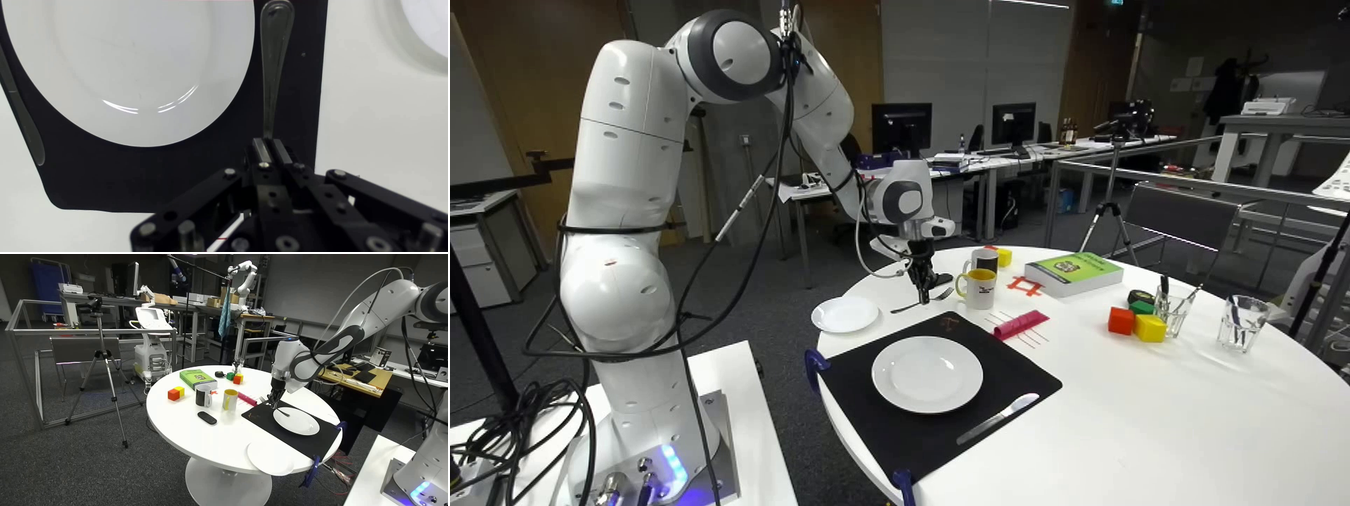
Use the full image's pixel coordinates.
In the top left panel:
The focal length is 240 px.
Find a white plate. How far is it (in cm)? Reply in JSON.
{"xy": [140, 69], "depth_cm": 25.7}
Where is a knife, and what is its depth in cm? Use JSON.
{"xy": [21, 115], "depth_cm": 30.4}
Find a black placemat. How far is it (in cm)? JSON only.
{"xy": [140, 178], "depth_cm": 32.0}
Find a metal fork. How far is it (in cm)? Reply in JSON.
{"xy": [273, 52], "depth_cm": 14.9}
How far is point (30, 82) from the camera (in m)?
0.285
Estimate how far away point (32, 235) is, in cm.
39.3
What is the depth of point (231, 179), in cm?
11.6
